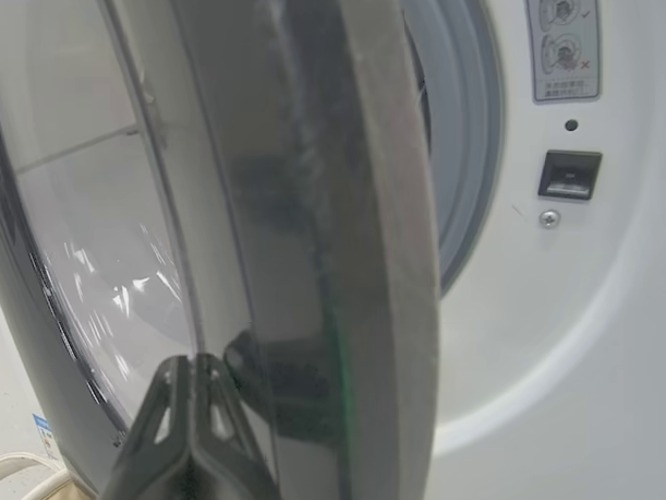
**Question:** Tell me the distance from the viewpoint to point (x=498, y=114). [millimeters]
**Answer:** Roughly 270 millimeters

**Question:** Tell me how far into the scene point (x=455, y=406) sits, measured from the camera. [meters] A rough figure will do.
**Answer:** Roughly 0.34 meters

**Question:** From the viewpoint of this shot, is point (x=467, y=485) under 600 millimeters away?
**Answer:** Yes

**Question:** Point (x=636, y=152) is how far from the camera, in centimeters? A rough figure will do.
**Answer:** Roughly 25 centimeters

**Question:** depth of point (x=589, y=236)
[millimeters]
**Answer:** Roughly 275 millimeters

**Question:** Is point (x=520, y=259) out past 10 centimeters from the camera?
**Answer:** Yes

